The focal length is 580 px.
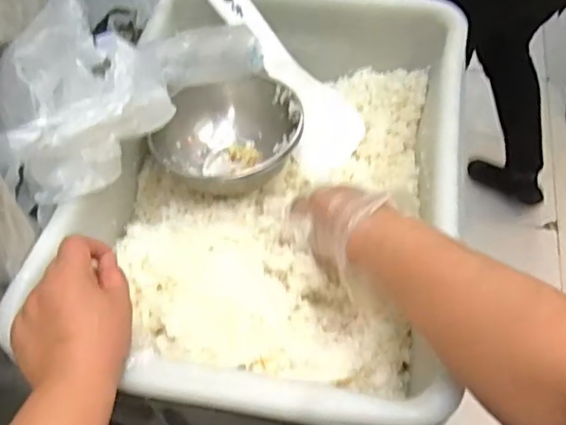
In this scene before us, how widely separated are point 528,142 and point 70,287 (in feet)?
4.13

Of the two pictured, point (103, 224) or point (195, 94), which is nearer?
point (103, 224)

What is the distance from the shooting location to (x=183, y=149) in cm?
67.3

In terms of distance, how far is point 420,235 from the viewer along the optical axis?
453 mm

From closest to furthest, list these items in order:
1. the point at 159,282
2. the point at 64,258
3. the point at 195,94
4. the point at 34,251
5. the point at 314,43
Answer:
the point at 64,258
the point at 34,251
the point at 159,282
the point at 195,94
the point at 314,43

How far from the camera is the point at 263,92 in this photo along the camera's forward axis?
66.8 cm

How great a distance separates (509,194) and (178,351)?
4.045 ft

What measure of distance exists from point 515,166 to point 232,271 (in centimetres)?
112.3

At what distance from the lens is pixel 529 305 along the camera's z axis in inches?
14.41

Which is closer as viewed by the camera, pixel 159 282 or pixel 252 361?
pixel 252 361

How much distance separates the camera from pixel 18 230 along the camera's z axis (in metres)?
0.48

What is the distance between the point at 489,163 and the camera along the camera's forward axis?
5.101 ft

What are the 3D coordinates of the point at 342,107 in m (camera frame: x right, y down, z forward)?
(0.072, -0.128, 0.708)

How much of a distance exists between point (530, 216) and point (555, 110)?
0.41 m

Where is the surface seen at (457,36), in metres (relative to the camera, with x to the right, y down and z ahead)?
(0.199, -0.201, 0.659)

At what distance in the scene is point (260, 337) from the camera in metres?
0.52

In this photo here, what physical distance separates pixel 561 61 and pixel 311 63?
1332mm

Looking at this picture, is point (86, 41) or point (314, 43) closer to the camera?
point (86, 41)

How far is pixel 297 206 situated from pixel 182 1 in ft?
1.05

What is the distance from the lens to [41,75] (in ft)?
1.69

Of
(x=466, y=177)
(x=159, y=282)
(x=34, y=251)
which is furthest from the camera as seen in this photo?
(x=466, y=177)

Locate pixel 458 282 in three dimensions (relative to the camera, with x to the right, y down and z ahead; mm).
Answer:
(123, 49, 407)

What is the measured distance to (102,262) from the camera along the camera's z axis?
47.6 cm
